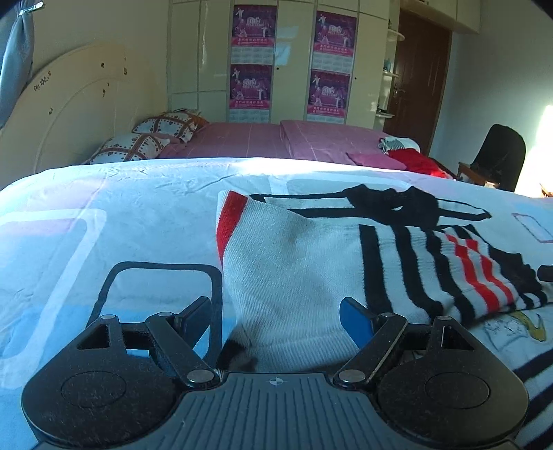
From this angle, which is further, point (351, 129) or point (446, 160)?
point (446, 160)

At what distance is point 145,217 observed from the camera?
11.11 inches

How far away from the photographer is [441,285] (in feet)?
0.630

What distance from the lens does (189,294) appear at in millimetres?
207

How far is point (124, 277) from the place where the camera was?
207mm

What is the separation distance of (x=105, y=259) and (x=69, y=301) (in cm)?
6.1

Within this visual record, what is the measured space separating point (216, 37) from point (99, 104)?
139.6 centimetres

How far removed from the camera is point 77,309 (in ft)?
0.551

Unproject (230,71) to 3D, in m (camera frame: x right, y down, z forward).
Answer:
(-0.419, -1.537, 1.981)

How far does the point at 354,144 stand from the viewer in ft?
4.498

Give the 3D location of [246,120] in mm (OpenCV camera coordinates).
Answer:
(-283, -1145, 2296)

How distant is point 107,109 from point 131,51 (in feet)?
1.745

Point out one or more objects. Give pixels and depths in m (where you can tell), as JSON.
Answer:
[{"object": "small knit sweater", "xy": [311, 263]}, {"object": "patterned bedsheet", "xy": [104, 215], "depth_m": 0.279}]

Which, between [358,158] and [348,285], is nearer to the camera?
[348,285]

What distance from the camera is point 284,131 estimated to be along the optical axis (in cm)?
157.8

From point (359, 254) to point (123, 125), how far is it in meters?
1.633

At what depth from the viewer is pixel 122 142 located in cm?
86.9

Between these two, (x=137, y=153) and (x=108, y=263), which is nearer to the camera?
(x=108, y=263)
